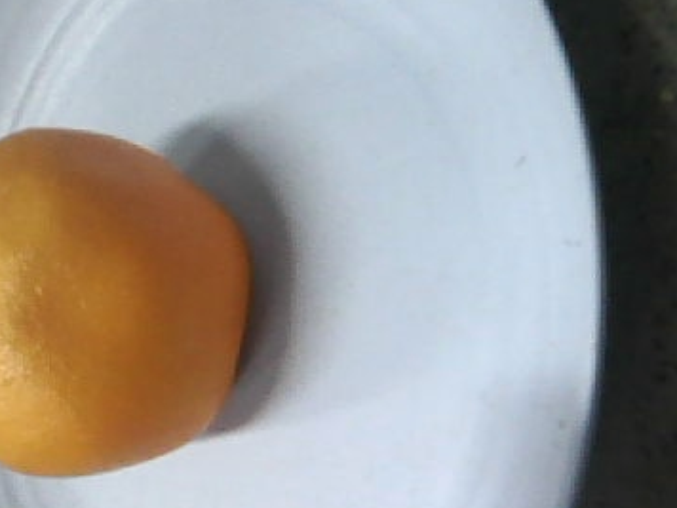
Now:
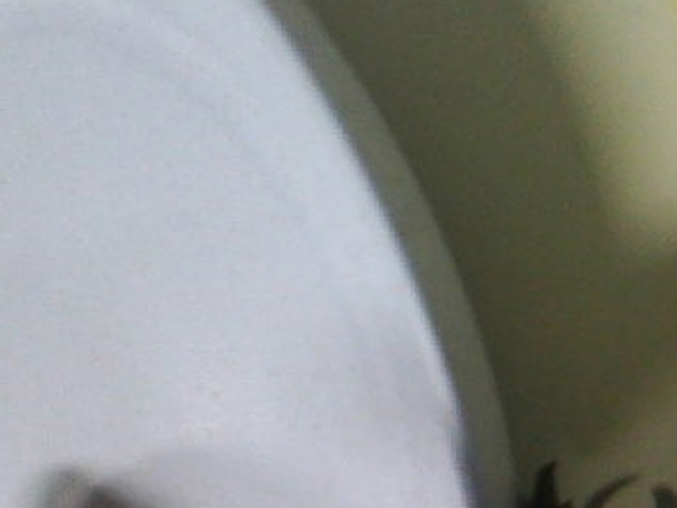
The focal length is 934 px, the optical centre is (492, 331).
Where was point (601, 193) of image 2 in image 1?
out of view
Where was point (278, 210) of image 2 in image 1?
out of view
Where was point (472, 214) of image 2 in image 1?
out of view
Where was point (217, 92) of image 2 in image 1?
out of view
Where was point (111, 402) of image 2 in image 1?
out of view
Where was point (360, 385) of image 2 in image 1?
out of view
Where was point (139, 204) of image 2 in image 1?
out of view
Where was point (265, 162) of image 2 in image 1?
out of view
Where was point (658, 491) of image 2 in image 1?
out of view
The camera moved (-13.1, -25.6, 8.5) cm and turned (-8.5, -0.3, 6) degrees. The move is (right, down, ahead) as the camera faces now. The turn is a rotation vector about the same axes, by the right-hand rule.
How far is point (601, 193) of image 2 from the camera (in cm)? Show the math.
Match in image 1: out of view, so can't triangulate
Depth by eye: about 13.0 cm
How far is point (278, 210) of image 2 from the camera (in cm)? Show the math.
Match in image 1: out of view, so can't triangulate
Depth by eye: about 13.9 cm
